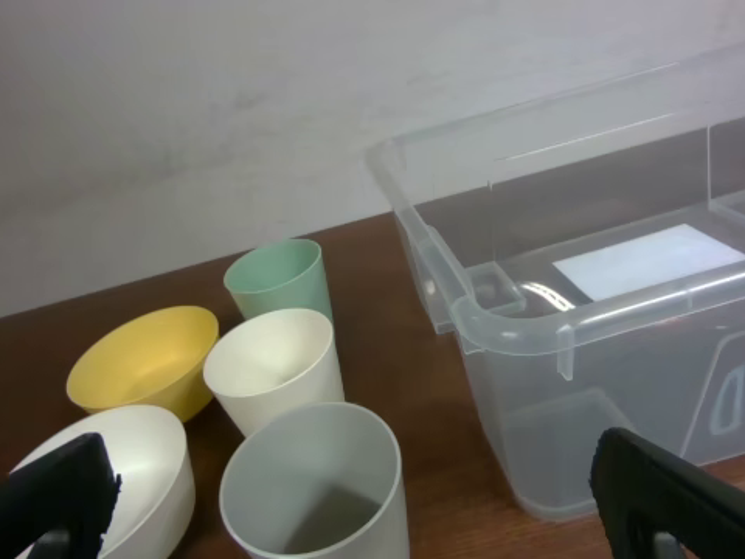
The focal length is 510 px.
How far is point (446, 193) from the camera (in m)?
0.421
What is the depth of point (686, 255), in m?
0.402
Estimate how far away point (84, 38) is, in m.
0.506
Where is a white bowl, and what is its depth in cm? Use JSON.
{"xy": [142, 429], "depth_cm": 32.7}
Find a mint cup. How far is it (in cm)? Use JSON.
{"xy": [255, 277], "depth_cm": 39.6}
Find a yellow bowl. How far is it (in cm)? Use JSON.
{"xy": [137, 367], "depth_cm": 43.0}
